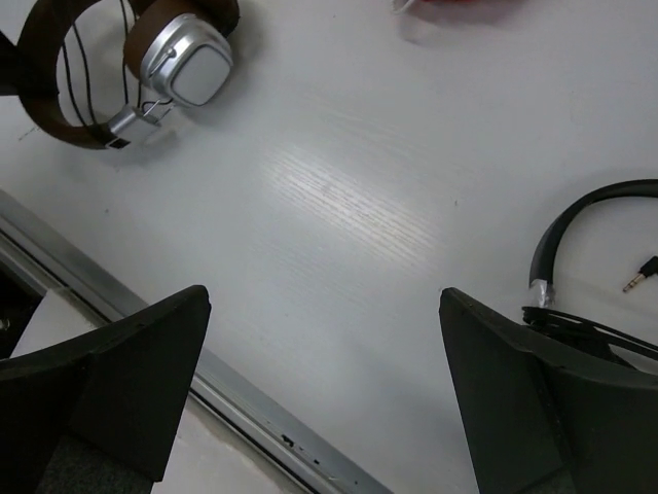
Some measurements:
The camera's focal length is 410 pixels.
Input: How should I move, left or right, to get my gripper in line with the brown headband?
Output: Left
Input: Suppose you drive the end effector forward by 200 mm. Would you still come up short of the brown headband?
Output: Yes
